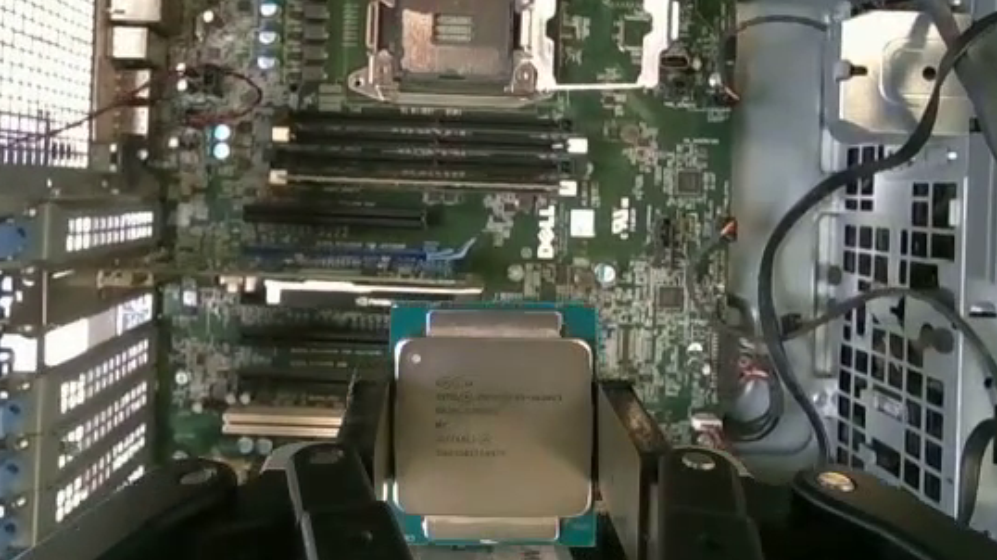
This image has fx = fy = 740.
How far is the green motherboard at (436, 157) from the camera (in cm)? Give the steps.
Actual span ≈ 28.6 cm
Endpoints: (164, 153), (729, 163)
Span in pixels = √((729 - 164)² + (163 - 153)²) = 565 px
Distance = focal length × actual span / span in pixels = 740 × 28.6 / 565 = 37.5 cm
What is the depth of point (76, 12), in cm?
31.3
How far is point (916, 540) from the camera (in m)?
0.093
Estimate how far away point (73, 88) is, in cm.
31.4
